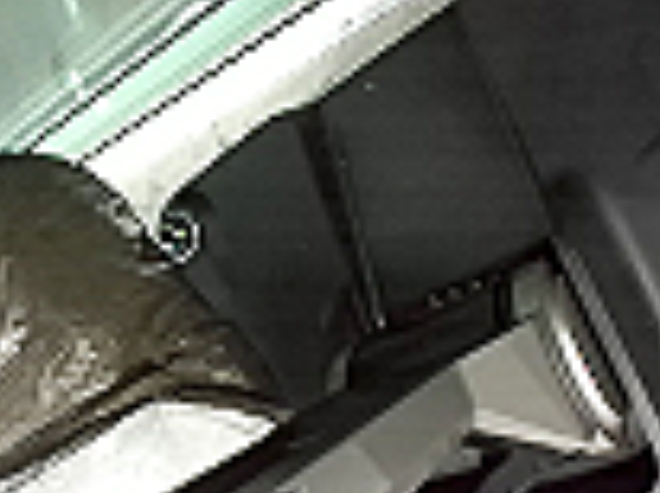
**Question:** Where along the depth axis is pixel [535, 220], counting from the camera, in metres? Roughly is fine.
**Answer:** 0.39 metres

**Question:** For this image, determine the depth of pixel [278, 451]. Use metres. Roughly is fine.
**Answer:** 0.23 metres

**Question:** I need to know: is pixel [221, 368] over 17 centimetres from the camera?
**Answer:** yep

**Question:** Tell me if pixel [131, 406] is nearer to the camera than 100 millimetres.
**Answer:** nope

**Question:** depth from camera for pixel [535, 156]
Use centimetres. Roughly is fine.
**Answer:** 39 centimetres

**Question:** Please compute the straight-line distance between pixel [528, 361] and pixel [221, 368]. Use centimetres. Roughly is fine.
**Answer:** 17 centimetres

